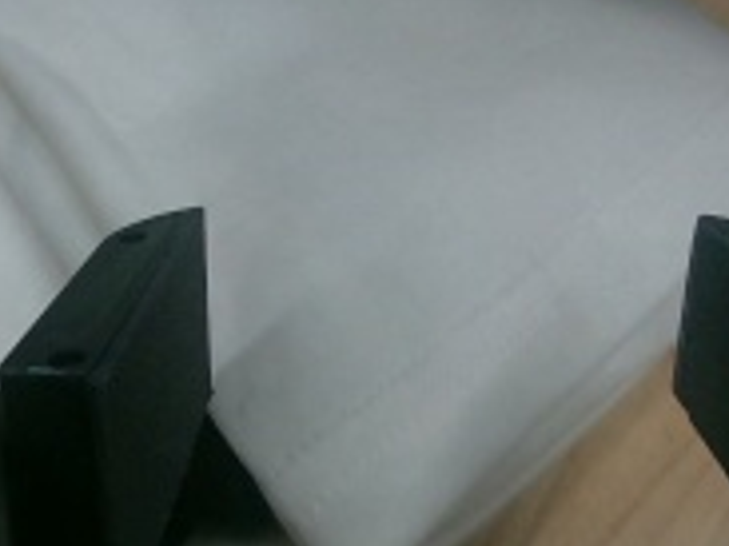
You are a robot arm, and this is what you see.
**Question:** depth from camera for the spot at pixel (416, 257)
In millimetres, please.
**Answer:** Its depth is about 128 mm.

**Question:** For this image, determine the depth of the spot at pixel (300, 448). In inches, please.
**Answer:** Depth: 4.0 in.

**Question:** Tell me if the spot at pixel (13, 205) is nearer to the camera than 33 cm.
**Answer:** yes

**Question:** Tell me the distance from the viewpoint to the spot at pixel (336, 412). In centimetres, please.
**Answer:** About 10.5 cm from the camera.

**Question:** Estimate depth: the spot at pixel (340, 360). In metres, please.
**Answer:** 0.111 m.

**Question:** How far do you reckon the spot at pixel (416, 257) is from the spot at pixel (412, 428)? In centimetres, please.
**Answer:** roughly 3.0 cm

